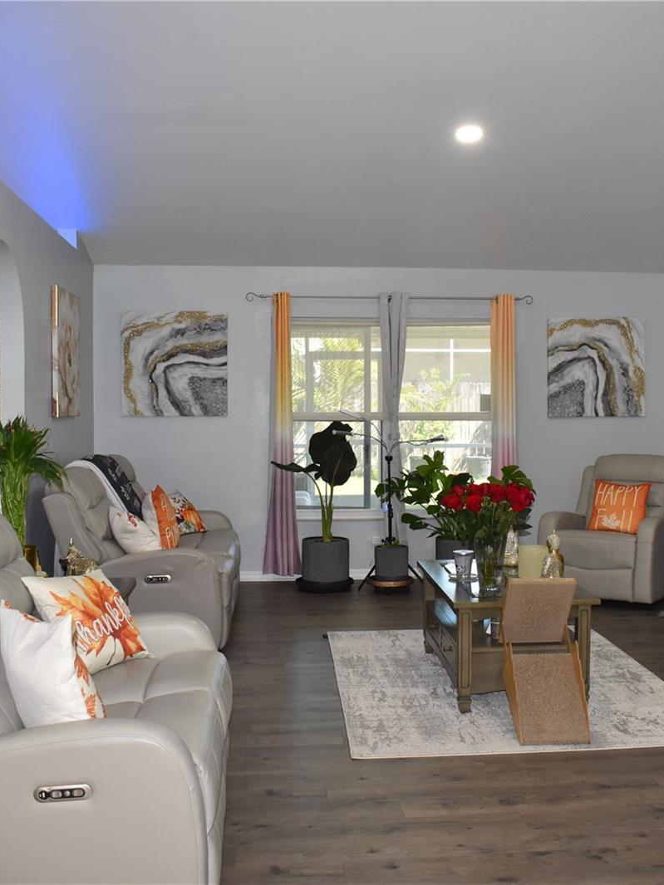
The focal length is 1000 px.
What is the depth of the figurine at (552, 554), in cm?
503.2
